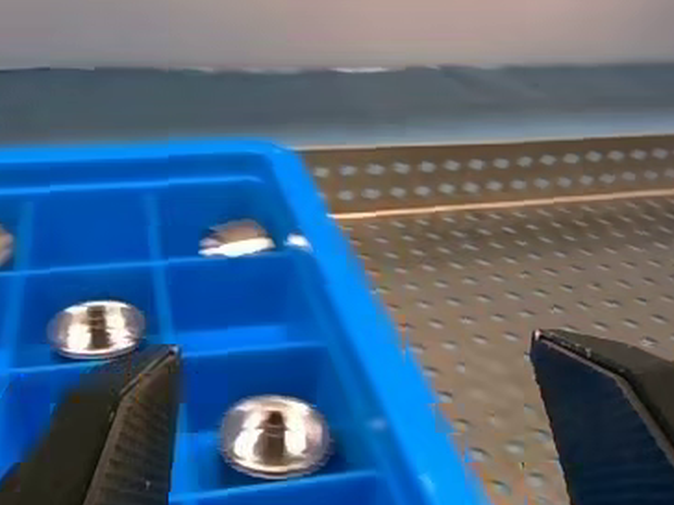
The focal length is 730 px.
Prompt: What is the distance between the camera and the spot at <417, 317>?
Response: Roughly 14.8 in.

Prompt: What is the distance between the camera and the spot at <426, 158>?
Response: Roughly 18.8 in.

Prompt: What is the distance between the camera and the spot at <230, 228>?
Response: Roughly 12.9 in.

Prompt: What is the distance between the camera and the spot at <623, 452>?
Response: Roughly 3.1 in.

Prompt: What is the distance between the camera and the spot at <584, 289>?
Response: Roughly 16.8 in.

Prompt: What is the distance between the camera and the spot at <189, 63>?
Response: Roughly 24.0 in.

